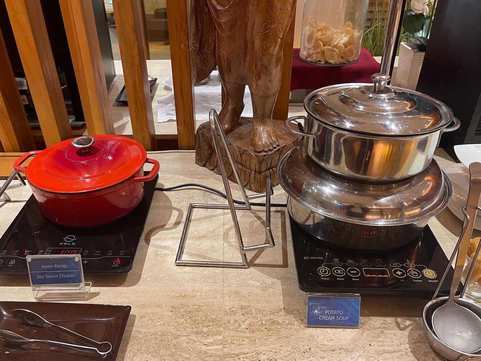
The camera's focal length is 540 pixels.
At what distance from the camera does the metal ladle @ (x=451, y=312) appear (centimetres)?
93.3 centimetres

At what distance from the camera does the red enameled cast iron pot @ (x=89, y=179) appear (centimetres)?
107.0 centimetres

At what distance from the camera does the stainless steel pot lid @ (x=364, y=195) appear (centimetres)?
95.8 centimetres

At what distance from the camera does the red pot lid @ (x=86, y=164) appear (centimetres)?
109.3 centimetres

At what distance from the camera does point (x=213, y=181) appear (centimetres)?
138.4 centimetres

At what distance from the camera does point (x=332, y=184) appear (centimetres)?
98.6 centimetres

